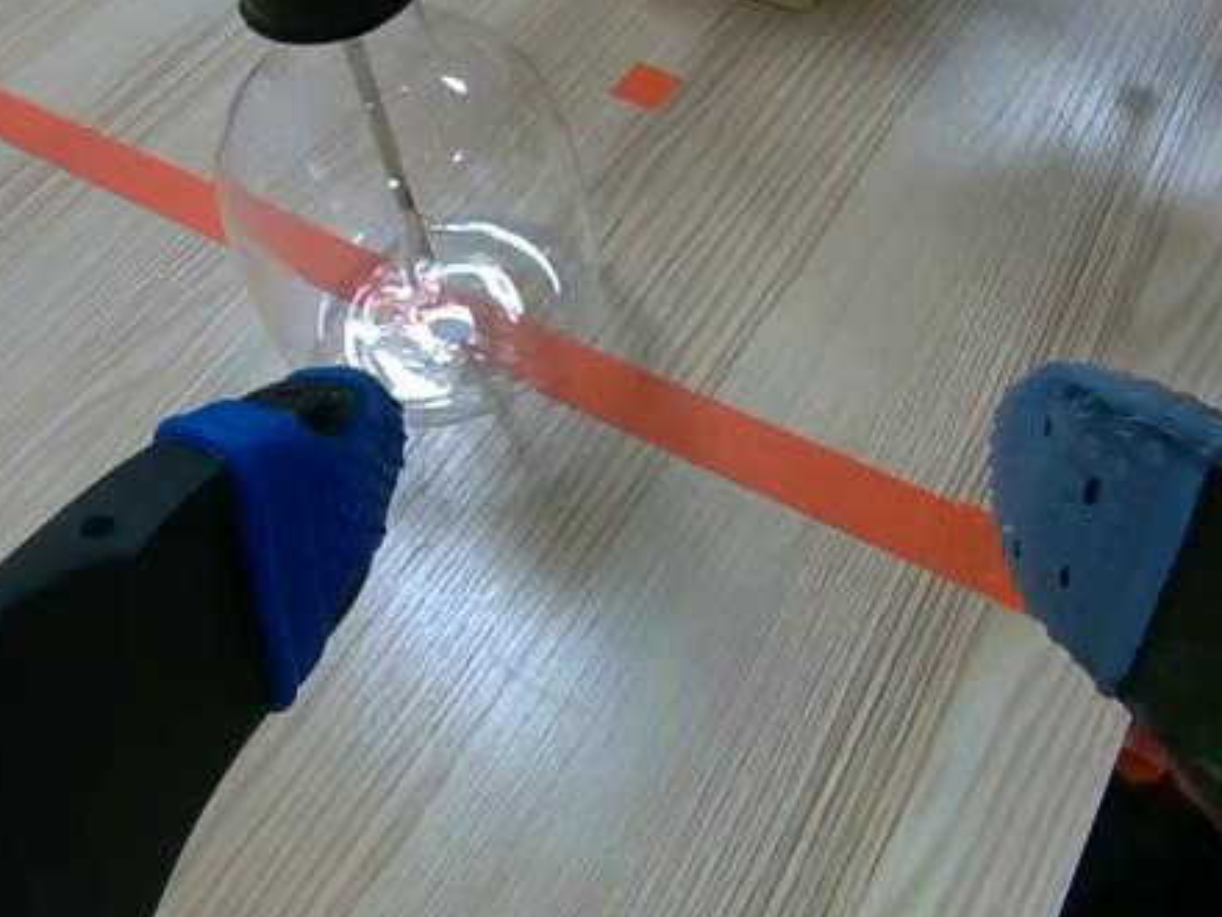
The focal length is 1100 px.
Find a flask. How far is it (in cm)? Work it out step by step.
Position in the image: (395, 165)
Opposite edges: (221, 147), (490, 33)
Size in the image = √((490 − 221)² + (147 − 33)²) = 292 px
True size ≈ 7.0 cm
Distance = focal length × true size / size in the image = 1100 × 7.0 / 292 = 26.4 cm
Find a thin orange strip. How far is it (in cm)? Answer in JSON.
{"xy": [945, 534], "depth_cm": 26.4}
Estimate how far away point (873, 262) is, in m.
0.318
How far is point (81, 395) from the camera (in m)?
0.327
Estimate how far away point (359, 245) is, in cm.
26.1
